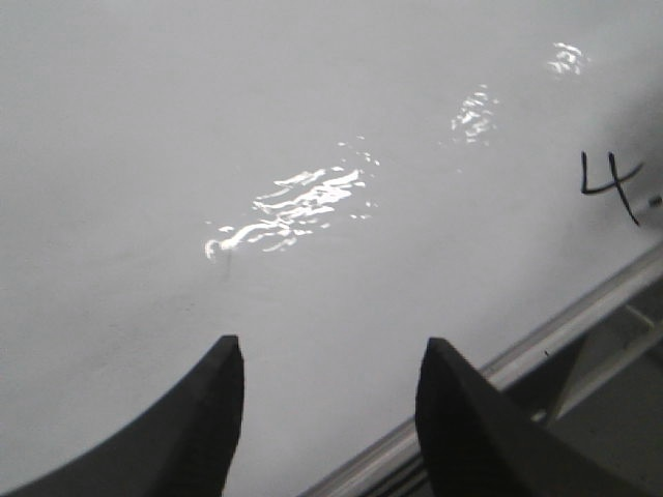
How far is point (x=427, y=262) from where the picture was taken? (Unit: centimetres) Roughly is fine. 28 centimetres.
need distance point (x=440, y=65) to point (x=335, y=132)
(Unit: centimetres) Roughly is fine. 7 centimetres.
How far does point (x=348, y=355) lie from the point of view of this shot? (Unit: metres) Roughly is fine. 0.27 metres.
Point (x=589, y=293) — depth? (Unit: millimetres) 320 millimetres.
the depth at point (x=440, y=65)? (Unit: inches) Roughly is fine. 11 inches.
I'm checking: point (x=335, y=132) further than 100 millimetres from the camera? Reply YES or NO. YES.
